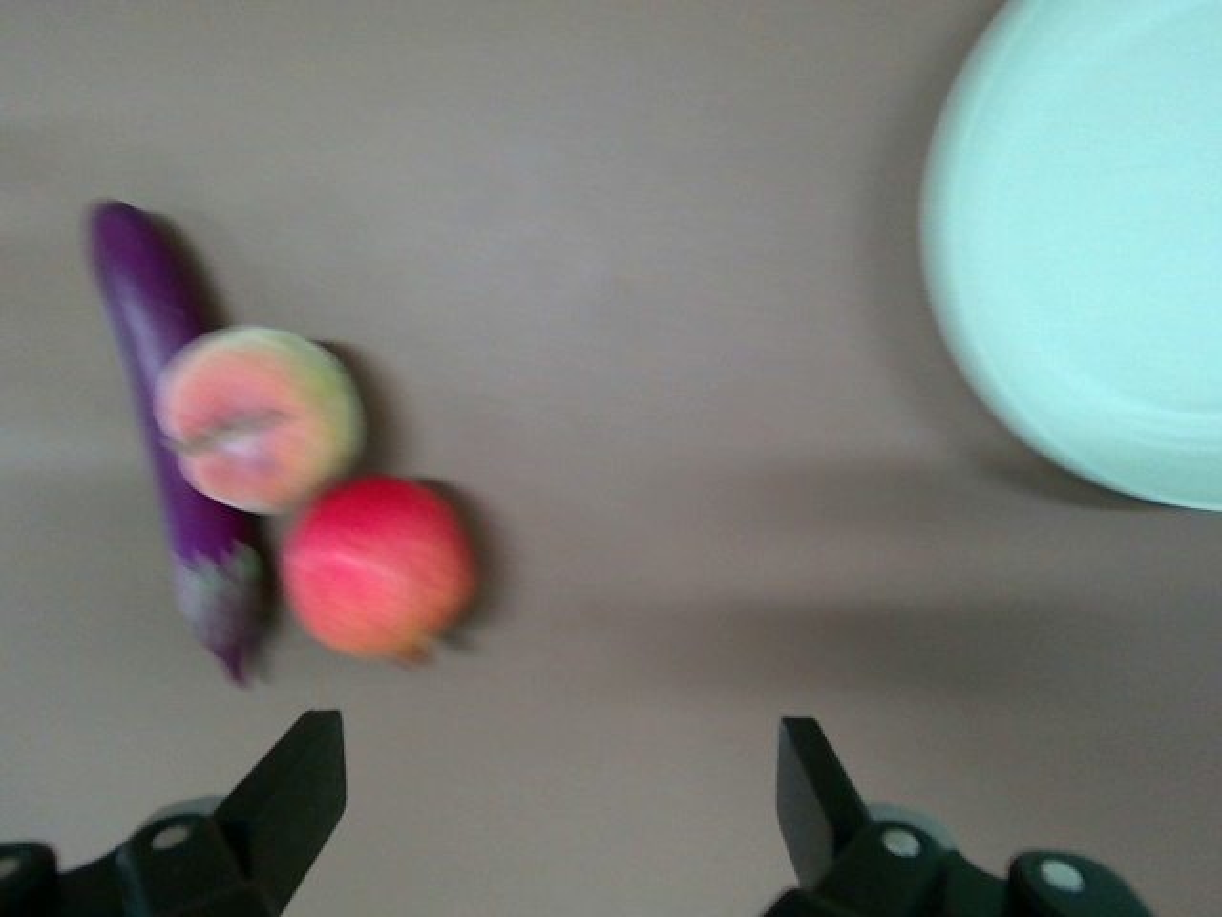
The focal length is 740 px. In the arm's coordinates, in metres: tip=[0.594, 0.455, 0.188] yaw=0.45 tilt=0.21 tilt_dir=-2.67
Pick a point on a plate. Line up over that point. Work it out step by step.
Plate: at (1072, 195)
Where the gripper would land: (671, 541)
Error right in the image ≈ 0.161 m
Error up in the image ≈ 0.145 m
Image right, in the arm's axes = (cos(yaw), sin(yaw)) = (cos(0.45), sin(0.45)) = (0.900, 0.435)
Image up, in the arm's axes = (-sin(yaw), cos(yaw)) = (-0.435, 0.900)
Move = error right · image right + error up · image up = 0.161 · (0.900, 0.435) + 0.145 · (-0.435, 0.900) = (0.082, 0.201) m
Goal = tip + move = (0.594, 0.455) + (0.082, 0.201) = (0.676, 0.656) m
Distance to move = √(0.082² + 0.201²) = 0.217 m
Already lined up (within 0.02 m)? 0.217 ≥ 0.02, so no
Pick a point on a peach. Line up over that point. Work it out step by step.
Peach: at (256, 409)
Where the gripper would land: (671, 541)
Error right in the image ≈ -0.166 m
Error up in the image ≈ 0.066 m
Image right, in the arm's axes = (cos(yaw), sin(yaw)) = (cos(0.45), sin(0.45)) = (0.900, 0.435)
Image up, in the arm's axes = (-sin(yaw), cos(yaw)) = (-0.435, 0.900)
Move = error right · image right + error up · image up = -0.166 · (0.900, 0.435) + 0.066 · (-0.435, 0.900) = (-0.178, -0.013) m
Goal = tip + move = (0.594, 0.455) + (-0.178, -0.013) = (0.416, 0.442) m
Distance to move = √((-0.178)² + (-0.013)²) = 0.178 m
Already lined up (within 0.02 m)? 0.178 ≥ 0.02, so no
